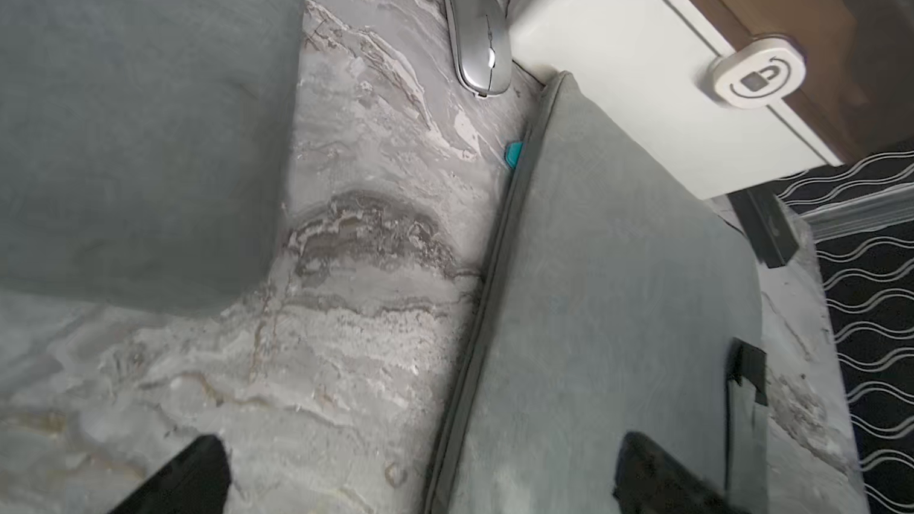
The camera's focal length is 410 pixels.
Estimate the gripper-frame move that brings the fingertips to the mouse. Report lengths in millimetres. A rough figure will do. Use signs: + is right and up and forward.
45, 78, 324

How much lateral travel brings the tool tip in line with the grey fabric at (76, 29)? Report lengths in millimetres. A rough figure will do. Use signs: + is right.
-155

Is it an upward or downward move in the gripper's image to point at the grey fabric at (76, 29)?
up

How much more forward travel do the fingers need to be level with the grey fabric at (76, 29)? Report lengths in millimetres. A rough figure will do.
137

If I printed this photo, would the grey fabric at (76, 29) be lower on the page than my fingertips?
no

